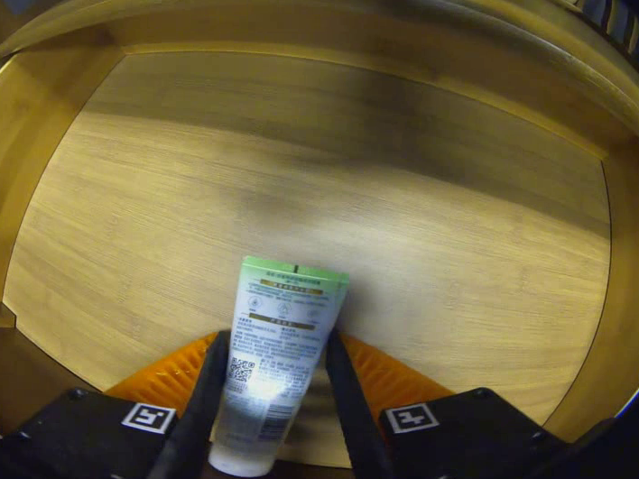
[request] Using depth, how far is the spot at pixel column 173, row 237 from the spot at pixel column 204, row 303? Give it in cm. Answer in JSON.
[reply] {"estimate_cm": 4.8}
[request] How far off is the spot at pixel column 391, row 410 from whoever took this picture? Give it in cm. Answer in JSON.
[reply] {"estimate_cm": 7.6}
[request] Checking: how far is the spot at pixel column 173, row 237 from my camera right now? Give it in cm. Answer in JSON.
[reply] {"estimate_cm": 15.8}
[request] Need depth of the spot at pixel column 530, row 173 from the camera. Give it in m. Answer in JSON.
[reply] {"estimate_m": 0.176}
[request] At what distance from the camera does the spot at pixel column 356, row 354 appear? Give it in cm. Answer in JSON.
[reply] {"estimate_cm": 12.5}
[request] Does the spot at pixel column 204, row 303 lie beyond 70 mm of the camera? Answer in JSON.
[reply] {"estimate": true}
